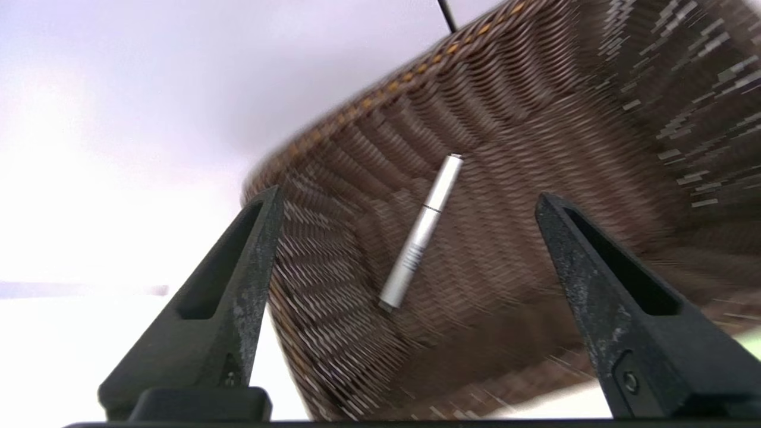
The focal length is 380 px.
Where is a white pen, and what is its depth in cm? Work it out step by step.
Position in the image: (402, 271)
Edge pixels: (385, 309), (457, 154)
Size in pixels = √((457 − 385)² + (309 − 154)²) = 171 px
Real size ≈ 13.9 cm
Depth = focal length × real size / size in pixels = 380 × 13.9 / 171 = 30.9 cm
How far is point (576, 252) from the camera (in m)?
0.103
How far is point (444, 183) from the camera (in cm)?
31.4
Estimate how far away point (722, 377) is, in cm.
6.7
